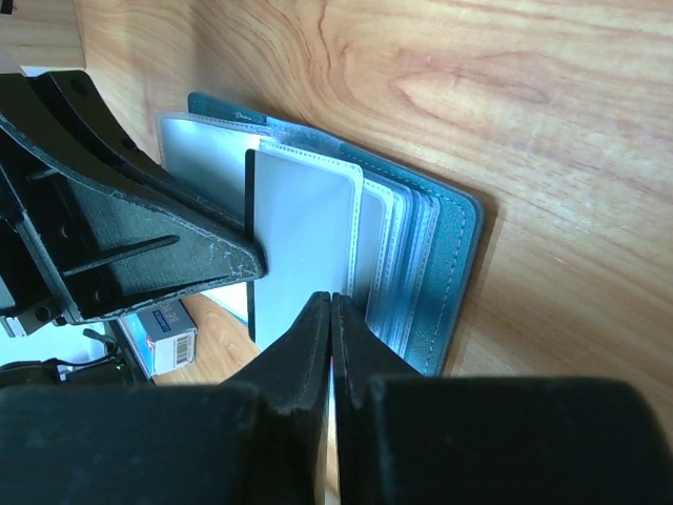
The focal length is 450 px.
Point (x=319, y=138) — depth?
Maybe 0.159 metres.

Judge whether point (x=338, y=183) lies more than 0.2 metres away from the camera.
No

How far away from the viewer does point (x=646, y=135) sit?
Maybe 0.087 metres.

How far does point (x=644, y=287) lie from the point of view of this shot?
It's roughly 0.093 metres from the lens.

